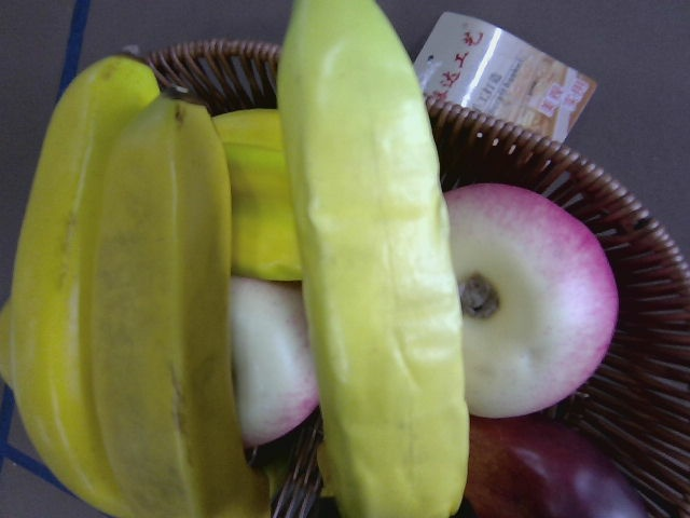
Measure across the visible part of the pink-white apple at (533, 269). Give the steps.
Real span ≈ 7.0 cm
Opposite edges: (525, 189), (548, 405)
Span in pixels = √((548 − 525)² + (405 − 189)²) = 217 px
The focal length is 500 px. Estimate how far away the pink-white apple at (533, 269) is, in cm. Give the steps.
Distance from the camera = focal length × real span / span in pixels = 500 × 7.0 / 217 = 16.1 cm
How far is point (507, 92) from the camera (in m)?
0.207
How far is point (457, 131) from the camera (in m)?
0.184
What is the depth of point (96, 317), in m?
0.155
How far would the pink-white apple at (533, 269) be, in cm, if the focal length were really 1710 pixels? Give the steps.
Distance from the camera = focal length × real span / span in pixels = 1710 × 7.0 / 217 = 55.2 cm
